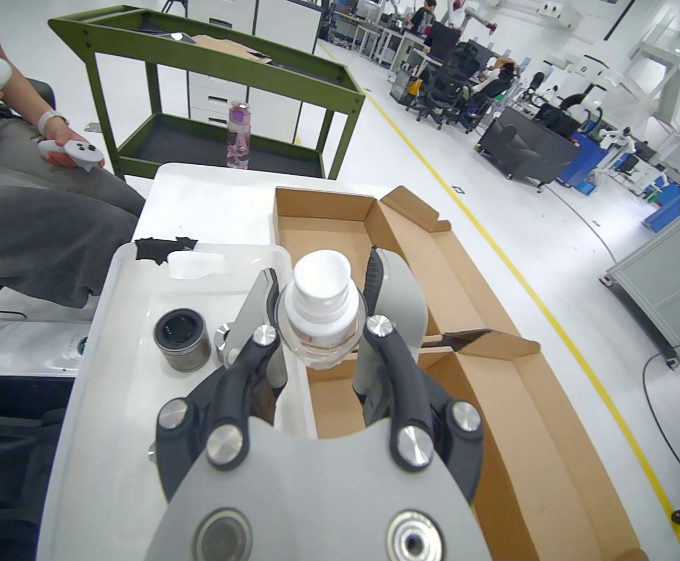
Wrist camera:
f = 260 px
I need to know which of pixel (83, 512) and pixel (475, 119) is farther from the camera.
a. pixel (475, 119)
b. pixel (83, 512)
a. pixel (475, 119)
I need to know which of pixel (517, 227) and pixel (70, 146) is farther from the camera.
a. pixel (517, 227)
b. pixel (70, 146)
a. pixel (517, 227)
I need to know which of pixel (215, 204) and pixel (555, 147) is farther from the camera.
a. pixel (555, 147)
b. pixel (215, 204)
a. pixel (555, 147)
